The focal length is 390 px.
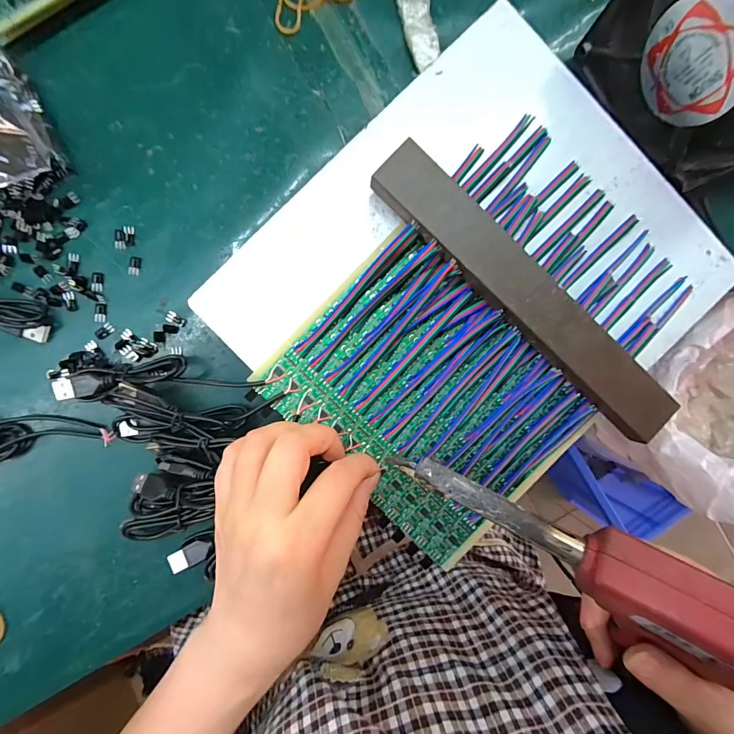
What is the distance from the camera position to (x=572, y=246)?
0.225 meters

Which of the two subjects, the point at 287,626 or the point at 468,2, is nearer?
the point at 287,626

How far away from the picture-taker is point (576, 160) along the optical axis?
227 mm

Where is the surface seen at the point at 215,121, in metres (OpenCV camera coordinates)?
(-0.101, -0.163, 0.258)

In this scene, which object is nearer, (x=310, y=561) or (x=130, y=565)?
(x=310, y=561)

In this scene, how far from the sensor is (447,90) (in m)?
0.224

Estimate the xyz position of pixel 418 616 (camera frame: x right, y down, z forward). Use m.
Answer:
(0.033, 0.158, 0.245)

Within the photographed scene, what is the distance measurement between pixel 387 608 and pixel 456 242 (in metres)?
0.236

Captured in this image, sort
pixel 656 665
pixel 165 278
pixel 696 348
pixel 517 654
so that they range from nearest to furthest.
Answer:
1. pixel 656 665
2. pixel 517 654
3. pixel 165 278
4. pixel 696 348

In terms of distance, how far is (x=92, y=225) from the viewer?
10.02 inches

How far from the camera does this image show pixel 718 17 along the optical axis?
0.602 feet

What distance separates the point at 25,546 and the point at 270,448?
0.217 meters

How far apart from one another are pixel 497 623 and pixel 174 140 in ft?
1.211

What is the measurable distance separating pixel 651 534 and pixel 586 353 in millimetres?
828

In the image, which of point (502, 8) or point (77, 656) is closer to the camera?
point (502, 8)

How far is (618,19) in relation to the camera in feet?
0.754

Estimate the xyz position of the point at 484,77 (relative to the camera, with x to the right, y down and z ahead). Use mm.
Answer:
(68, -168, 225)

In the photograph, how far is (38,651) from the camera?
259mm

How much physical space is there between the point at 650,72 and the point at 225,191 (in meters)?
0.265

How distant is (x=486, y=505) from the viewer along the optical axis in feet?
0.610

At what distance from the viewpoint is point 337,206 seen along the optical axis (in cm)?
22.6

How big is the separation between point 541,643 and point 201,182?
0.347m

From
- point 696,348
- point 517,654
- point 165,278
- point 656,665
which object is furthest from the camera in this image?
point 696,348
